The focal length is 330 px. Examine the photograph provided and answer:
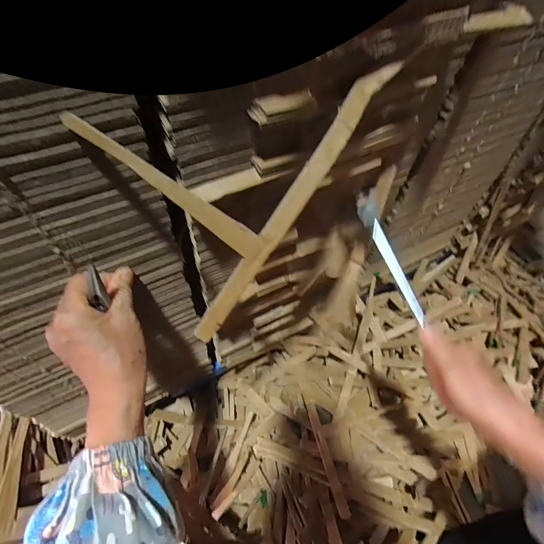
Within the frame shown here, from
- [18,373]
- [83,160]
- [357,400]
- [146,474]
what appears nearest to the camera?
[83,160]

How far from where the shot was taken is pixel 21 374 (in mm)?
368

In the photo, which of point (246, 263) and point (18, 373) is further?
point (18, 373)

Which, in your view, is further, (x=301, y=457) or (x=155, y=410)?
(x=155, y=410)

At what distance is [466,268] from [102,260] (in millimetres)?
785

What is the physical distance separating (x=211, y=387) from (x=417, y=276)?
0.522m

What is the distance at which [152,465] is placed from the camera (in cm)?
27.1

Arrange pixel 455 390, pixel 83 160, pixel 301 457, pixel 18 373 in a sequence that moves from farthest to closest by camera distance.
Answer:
pixel 301 457 > pixel 18 373 > pixel 455 390 > pixel 83 160

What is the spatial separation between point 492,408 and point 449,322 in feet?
1.513

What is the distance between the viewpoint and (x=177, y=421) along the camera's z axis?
686 mm

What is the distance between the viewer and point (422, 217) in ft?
1.982

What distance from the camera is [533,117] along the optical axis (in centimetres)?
51.1

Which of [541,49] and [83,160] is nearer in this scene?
[83,160]

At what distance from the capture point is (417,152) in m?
0.426

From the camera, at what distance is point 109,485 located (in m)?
0.237

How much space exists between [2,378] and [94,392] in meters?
0.178

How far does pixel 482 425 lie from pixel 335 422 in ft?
1.050

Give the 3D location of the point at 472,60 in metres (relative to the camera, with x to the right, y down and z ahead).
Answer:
(0.206, -0.217, 0.341)

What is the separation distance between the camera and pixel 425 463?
1.717 feet

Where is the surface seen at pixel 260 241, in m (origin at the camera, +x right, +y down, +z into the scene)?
(-0.009, -0.025, 0.269)

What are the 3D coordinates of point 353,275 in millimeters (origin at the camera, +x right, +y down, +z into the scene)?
(109, 5, 445)

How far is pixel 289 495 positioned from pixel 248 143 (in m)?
0.520

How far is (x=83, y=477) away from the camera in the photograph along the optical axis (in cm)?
23.8
